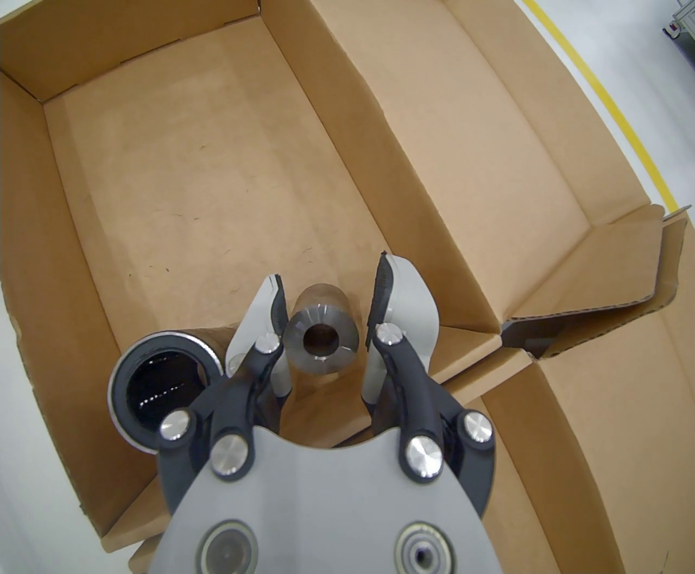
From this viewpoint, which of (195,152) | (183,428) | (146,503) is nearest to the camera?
(183,428)

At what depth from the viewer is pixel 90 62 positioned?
0.18 meters

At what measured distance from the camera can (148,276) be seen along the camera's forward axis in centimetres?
17.9

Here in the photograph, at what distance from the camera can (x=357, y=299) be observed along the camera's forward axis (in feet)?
0.61

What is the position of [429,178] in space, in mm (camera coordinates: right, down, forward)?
(48, -51, 135)

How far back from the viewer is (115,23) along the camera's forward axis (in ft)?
0.56

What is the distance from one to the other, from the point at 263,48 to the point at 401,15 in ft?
0.38

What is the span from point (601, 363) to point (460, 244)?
0.12 meters

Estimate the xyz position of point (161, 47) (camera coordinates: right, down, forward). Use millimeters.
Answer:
(-150, -192, 204)

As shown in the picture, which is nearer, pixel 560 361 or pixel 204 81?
pixel 560 361

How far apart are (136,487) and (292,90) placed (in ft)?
0.94

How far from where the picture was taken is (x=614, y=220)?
0.22m

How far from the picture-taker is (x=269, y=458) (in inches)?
2.23

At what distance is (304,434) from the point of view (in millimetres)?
121

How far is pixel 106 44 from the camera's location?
0.591 feet

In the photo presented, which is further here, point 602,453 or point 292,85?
point 292,85

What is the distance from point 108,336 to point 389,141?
0.21 metres
